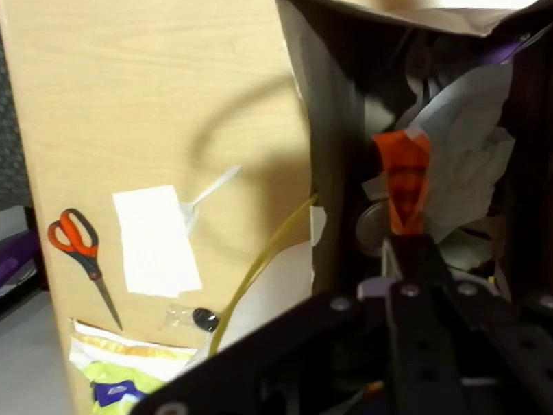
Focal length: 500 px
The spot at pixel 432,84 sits 40.2 cm from the camera.
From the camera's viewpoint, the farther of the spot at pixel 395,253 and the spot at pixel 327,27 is the spot at pixel 327,27.
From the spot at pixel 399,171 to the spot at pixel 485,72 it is 24.0 cm.
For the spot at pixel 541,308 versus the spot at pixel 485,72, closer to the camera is the spot at pixel 541,308.
